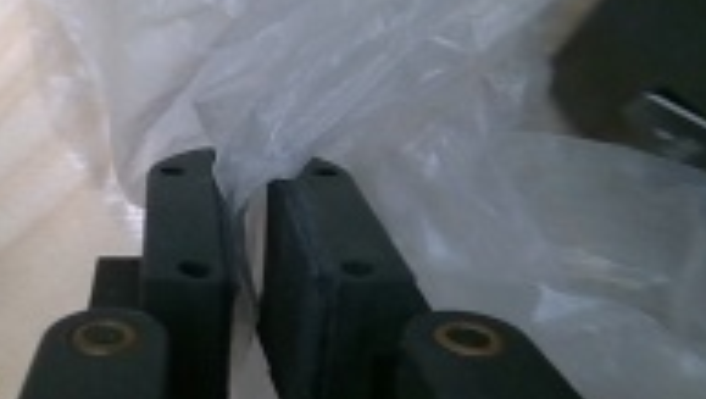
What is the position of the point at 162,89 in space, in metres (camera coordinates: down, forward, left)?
(-0.015, 0.107, 0.026)

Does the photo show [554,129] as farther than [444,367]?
Yes

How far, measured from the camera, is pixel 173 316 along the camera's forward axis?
78 mm

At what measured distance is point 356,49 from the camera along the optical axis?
0.10 m

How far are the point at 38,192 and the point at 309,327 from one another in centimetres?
6.1

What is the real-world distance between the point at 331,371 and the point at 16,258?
65mm

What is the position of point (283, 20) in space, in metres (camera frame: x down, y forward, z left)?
(-0.024, 0.106, 0.009)

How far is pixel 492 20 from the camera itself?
10.5 cm

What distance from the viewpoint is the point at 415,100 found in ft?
0.35

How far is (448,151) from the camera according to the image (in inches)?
4.15

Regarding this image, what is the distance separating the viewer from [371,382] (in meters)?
0.08

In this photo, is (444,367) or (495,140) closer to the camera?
(444,367)

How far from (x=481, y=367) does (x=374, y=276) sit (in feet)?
0.04

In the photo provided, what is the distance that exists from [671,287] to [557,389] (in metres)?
0.04

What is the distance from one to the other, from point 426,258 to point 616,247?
0.02 metres

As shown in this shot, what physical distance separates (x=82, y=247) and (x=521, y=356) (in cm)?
7.3

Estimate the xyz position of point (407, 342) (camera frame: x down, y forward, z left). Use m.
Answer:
(0.013, 0.076, -0.005)

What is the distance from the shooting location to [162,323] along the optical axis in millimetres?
78

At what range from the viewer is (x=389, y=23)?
10.5 centimetres

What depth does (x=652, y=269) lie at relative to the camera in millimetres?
104

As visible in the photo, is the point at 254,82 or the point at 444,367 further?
the point at 254,82
